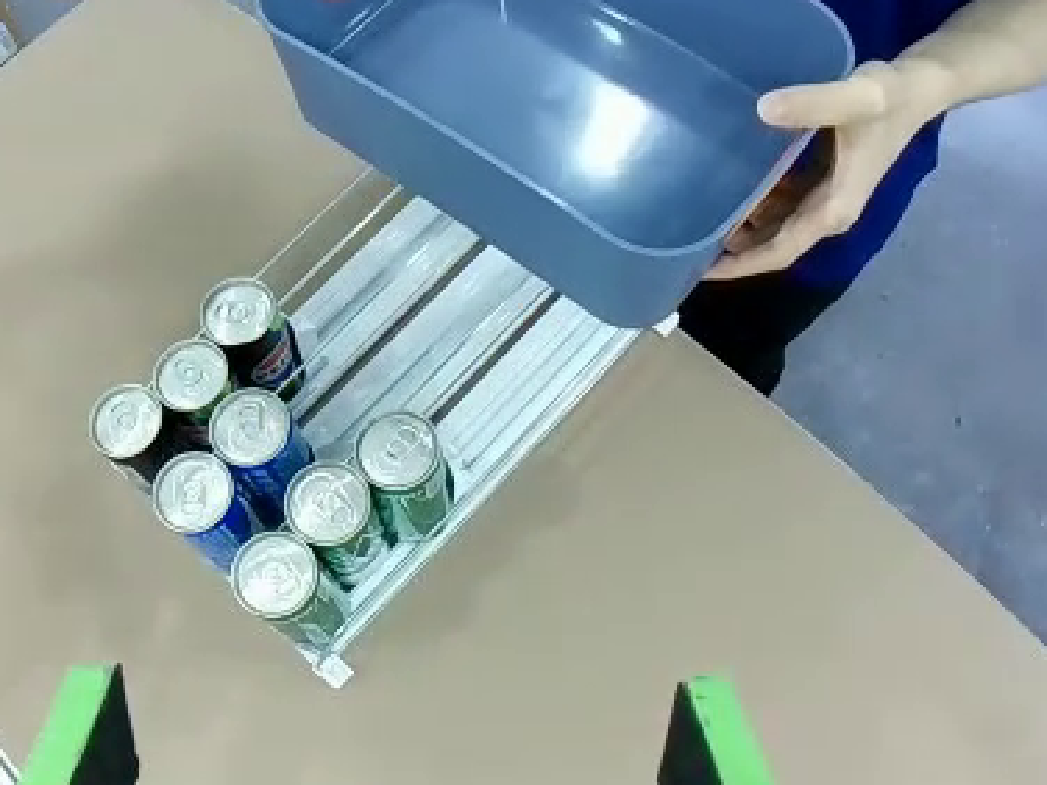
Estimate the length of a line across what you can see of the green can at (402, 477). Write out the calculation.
True span ≈ 4.6 cm
Edges: (374, 489), (446, 460)
Span in pixels = √((446 - 374)² + (489 - 460)²) = 78 px
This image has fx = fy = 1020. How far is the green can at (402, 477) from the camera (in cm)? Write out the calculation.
Depth = focal length × true span / span in pixels = 1020 × 4.6 / 78 = 60.2 cm
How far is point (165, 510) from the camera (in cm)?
61.0
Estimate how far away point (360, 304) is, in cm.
79.5
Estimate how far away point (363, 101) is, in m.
0.52
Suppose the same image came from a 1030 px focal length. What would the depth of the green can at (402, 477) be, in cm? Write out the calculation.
Depth = focal length × true span / span in pixels = 1030 × 4.6 / 78 = 60.7 cm
